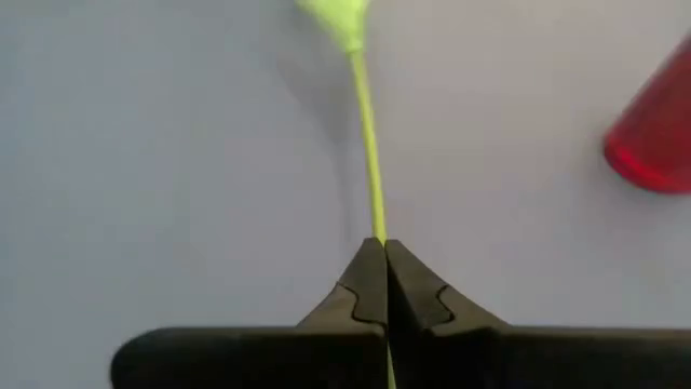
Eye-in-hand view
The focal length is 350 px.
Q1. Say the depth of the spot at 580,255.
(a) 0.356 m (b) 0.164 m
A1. b

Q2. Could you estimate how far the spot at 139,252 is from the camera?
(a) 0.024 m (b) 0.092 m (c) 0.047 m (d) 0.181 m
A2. d

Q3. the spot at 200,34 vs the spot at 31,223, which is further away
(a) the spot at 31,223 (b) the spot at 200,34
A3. b

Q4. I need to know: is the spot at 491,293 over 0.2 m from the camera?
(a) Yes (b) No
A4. b

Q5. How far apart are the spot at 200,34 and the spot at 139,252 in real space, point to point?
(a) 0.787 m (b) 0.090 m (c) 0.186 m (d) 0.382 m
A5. c

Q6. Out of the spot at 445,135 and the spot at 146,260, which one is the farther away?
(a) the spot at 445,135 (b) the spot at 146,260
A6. a

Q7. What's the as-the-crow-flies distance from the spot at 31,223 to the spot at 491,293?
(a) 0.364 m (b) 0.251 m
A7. b

